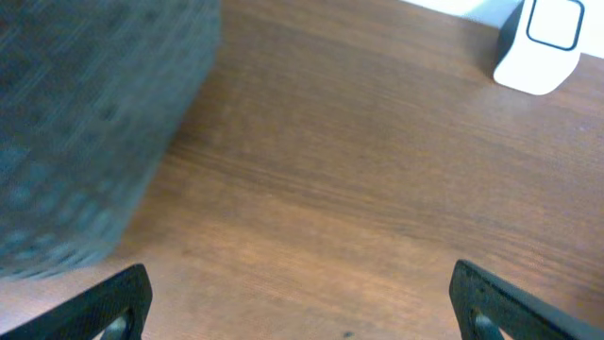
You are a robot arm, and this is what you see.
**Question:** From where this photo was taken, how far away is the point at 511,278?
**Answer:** 13.5 inches.

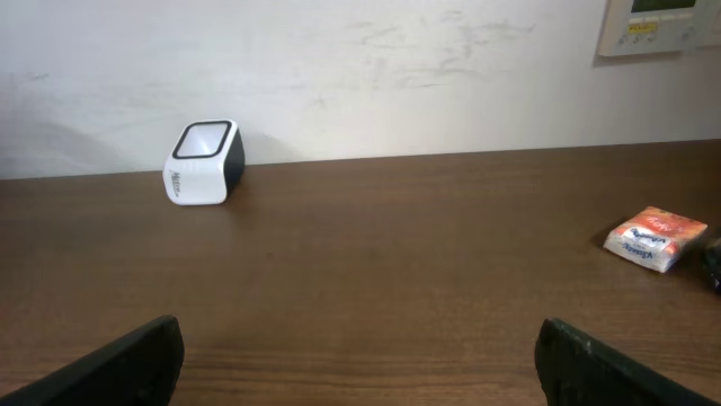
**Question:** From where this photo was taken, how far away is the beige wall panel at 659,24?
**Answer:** 20.6 inches.

